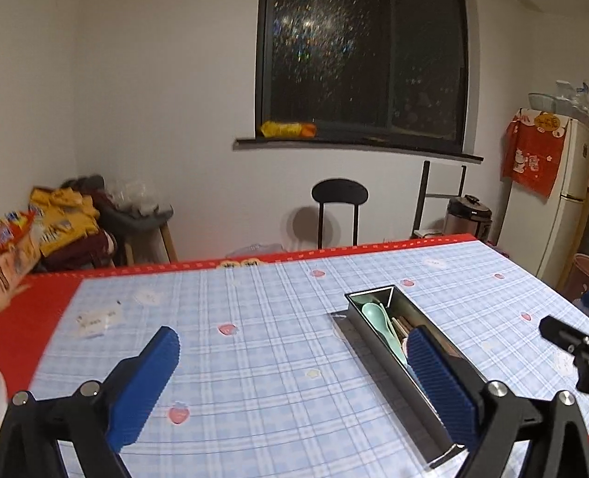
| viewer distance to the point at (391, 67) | 1336 mm. |
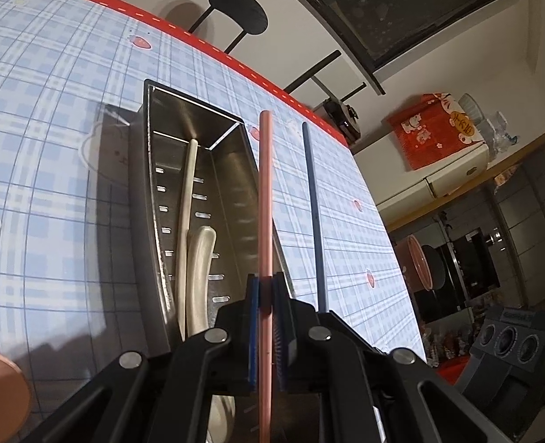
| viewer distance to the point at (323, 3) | 994 mm. |
